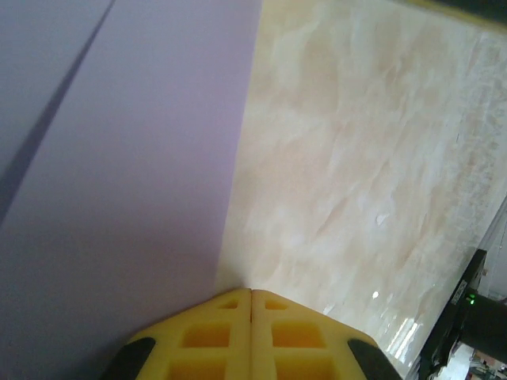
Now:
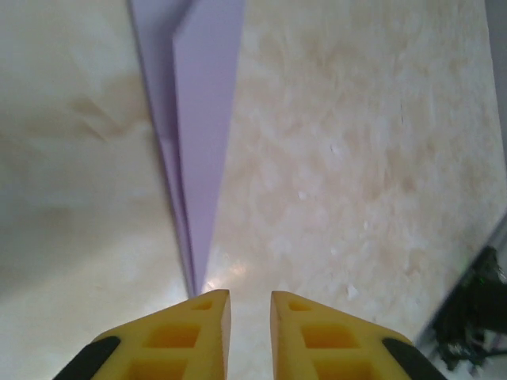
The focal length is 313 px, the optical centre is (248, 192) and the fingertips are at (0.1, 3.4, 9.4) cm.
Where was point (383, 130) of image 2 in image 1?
[437, 160]
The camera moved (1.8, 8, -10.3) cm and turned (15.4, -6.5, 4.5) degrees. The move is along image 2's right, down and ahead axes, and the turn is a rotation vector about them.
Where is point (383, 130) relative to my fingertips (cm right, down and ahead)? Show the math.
Match in image 1: (437, 160)
Lens distortion: small
Without the rotation = (437, 160) rotated by (-15.4, 6.5, -4.5) degrees = (490, 228)
Disparity in x = 490 − 383 = 107 px
Pixels from centre = 490 − 248 = 242 px
Depth = (focal length × move right − pixels from centre × move ahead) ÷ disparity = (313 × 1.8 − 242 × (-10.3)) ÷ 107 = (563.4 − (-2492.6)) ÷ 107 = 3056 ÷ 107 = 28.6 cm
Right of the camera ≈ 12.5 cm
Down from the camera ≈ -5.7 cm
Offset = (right, down, depth) − fingertips = (12.5, -5.7, 28.6) − (0.1, 3.4, 9.4) = (12.4, -9.1, 19.2) cm
Would closing now pinch that exact spot? no
